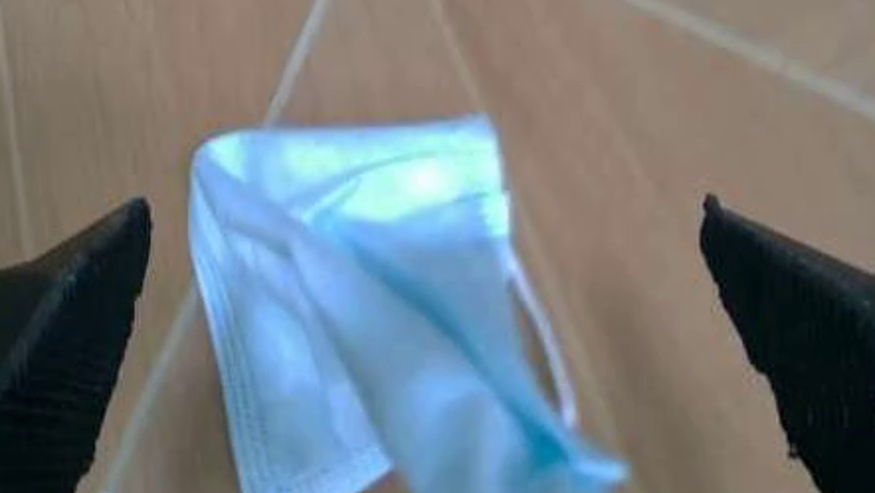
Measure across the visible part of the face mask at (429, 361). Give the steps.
Physical span ≈ 10.3 cm
Edges: (227, 404), (553, 336)
Span in the image = √((553 - 227)² + (404 - 336)²) = 333 px
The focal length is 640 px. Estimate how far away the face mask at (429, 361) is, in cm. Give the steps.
Depth = focal length · physical span / span in the image = 640 · 10.3 / 333 = 19.8 cm
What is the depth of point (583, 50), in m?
0.242
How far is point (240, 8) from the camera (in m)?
0.242
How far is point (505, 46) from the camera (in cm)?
24.1
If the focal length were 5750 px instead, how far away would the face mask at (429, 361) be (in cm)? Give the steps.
Depth = focal length · physical span / span in the image = 5750 · 10.3 / 333 = 177.9 cm
